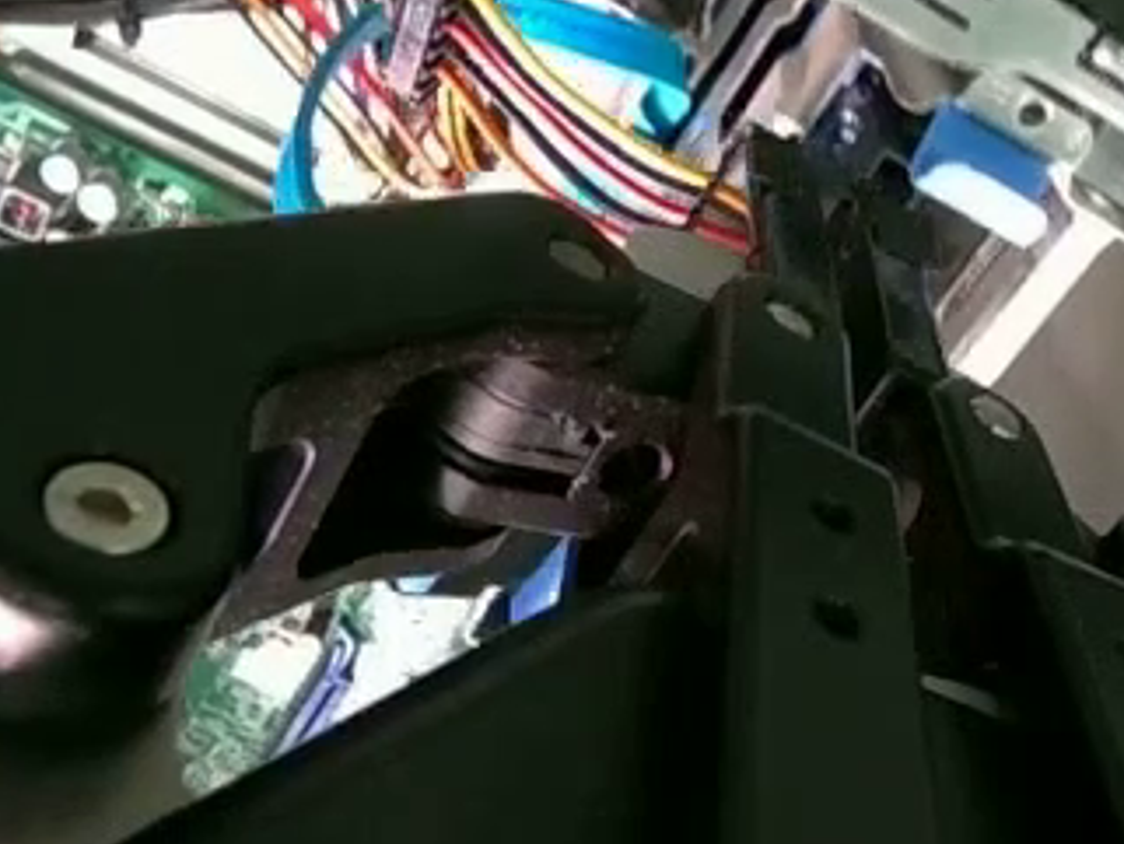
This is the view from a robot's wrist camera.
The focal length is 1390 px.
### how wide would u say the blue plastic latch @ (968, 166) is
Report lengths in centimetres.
approx. 1.1cm

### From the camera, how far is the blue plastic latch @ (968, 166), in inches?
approx. 6.4in

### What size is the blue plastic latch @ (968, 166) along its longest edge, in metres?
approx. 0.017m

